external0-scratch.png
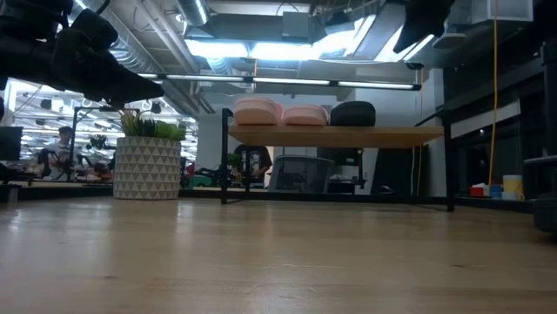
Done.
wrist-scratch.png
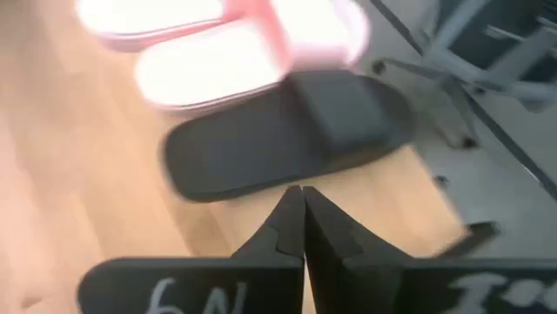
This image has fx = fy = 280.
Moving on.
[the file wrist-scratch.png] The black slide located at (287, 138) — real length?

22.9 centimetres

